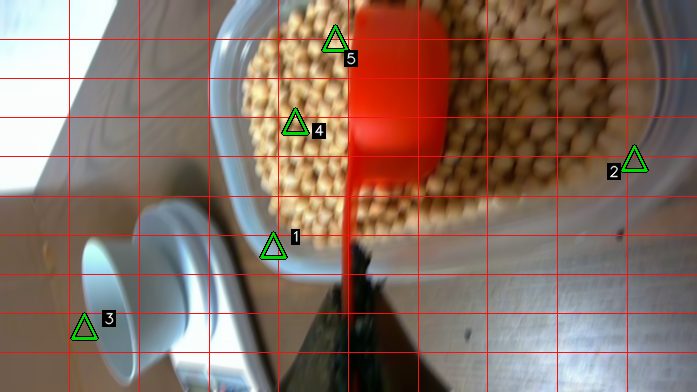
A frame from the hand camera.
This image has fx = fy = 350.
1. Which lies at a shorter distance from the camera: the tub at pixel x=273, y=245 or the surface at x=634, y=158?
The surface at x=634, y=158.
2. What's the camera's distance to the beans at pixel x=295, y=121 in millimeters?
146 mm.
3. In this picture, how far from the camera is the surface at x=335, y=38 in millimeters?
133 mm.
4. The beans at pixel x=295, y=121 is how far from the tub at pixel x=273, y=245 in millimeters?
54 mm.
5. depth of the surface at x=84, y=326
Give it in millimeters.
731 mm.
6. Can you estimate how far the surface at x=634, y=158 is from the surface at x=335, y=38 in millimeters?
102 mm.
